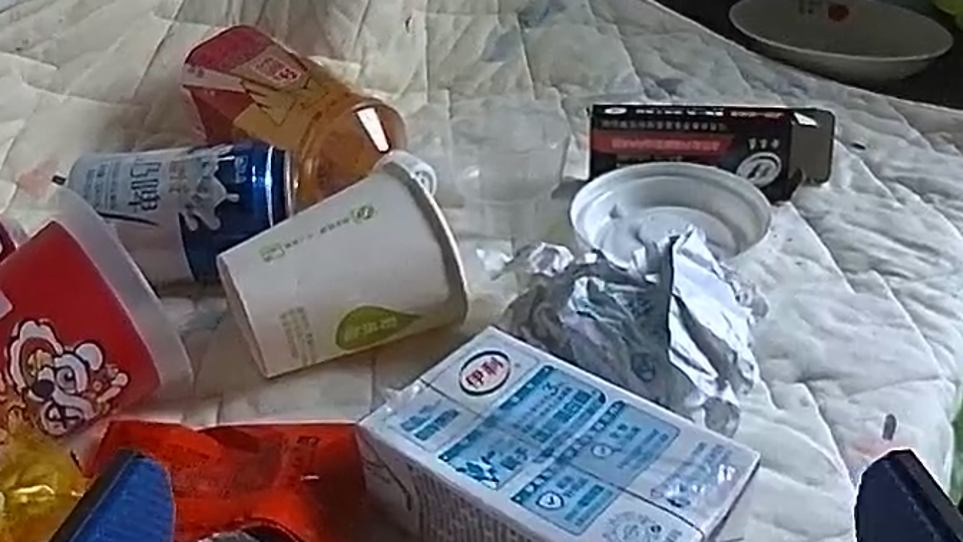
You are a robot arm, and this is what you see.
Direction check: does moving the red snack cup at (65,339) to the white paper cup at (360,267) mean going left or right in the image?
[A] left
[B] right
B
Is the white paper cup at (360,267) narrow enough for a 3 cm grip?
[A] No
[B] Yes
A
